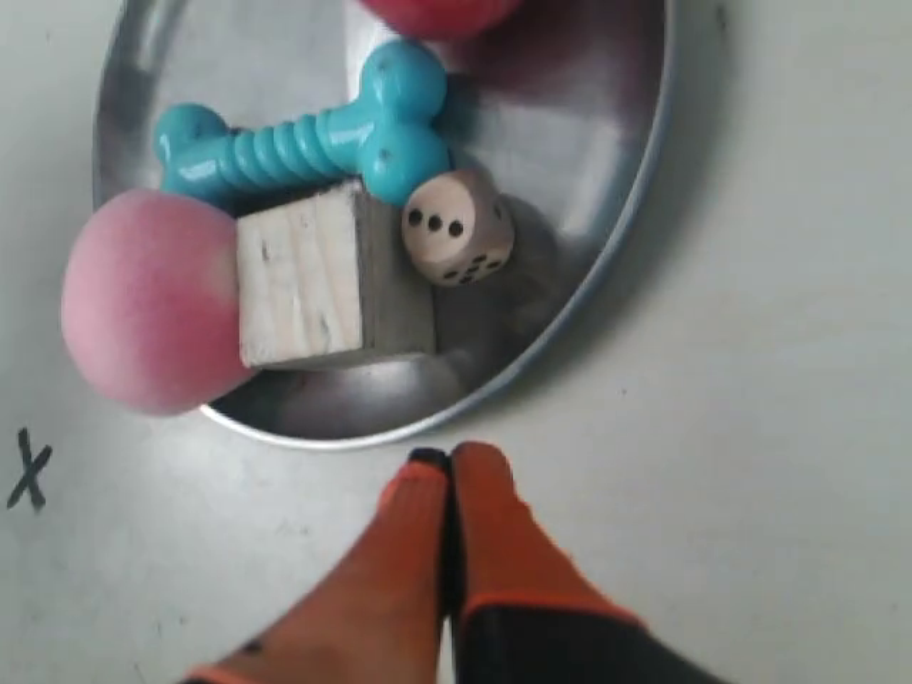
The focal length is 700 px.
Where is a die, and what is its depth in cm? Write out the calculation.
Location: (458, 221)
Edge pixels: (432, 178), (481, 278)
Apparent size = sqrt((481 - 432)**2 + (278 - 178)**2) = 111 px
True size ~ 3.9 cm
Distance from the camera = focal length * true size / apparent size = 700 * 3.9 / 111 = 24.6 cm
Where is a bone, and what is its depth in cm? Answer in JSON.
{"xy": [378, 138], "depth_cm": 24.6}
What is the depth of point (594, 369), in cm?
23.3
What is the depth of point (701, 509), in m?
0.214
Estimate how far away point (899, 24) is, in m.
0.200
